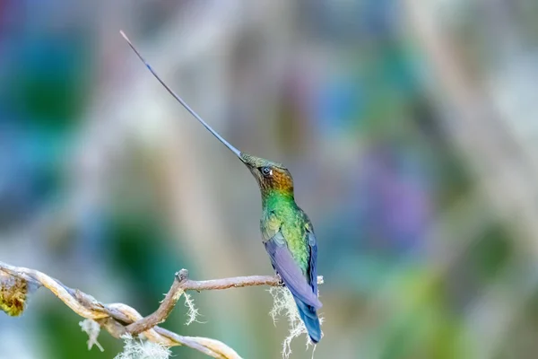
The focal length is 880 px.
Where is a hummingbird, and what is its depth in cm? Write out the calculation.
Pixel: (276, 223)
Edges: (120, 31), (319, 338)
Size in pixels = √((319 - 120)² + (338 - 31)²) = 366 px
True size ≈ 19.5 cm
Depth = focal length · true size / size in pixels = 880 · 19.5 / 366 = 46.9 cm
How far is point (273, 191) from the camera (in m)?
0.476
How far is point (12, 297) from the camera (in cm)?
45.6
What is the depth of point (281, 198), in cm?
47.7
